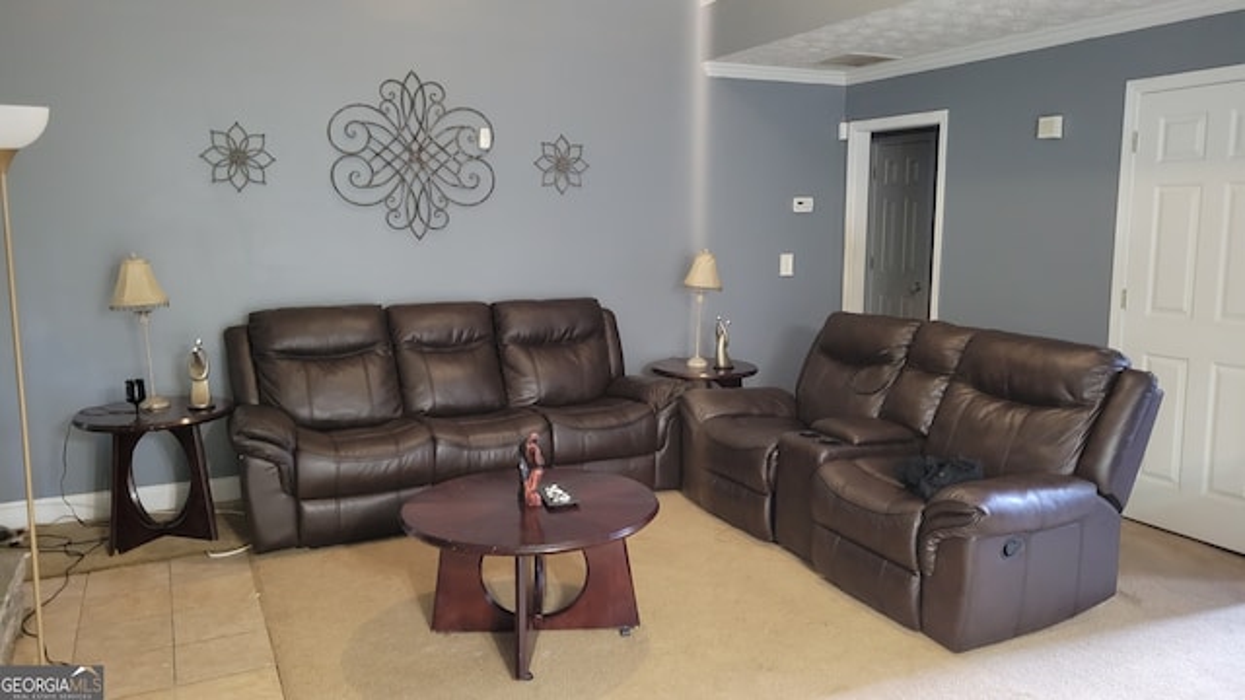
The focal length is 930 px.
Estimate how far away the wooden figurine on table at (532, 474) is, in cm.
301.8
